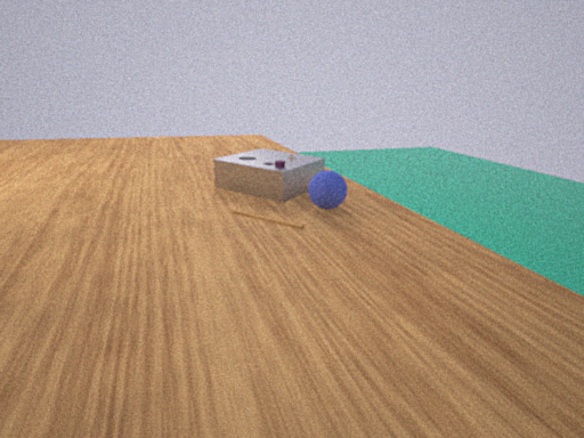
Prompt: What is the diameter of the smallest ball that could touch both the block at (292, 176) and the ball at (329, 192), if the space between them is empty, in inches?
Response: 1.5

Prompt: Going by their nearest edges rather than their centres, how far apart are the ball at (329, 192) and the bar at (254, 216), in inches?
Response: 2.3

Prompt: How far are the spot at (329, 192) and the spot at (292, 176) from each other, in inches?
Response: 3.4

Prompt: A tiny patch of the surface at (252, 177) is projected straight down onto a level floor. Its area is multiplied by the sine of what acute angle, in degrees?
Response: 0

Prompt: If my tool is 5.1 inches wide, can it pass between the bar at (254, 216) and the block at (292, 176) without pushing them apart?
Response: nope

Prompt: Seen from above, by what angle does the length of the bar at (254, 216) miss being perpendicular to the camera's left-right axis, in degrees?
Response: 62

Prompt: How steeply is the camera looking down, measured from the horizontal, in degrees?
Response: 21

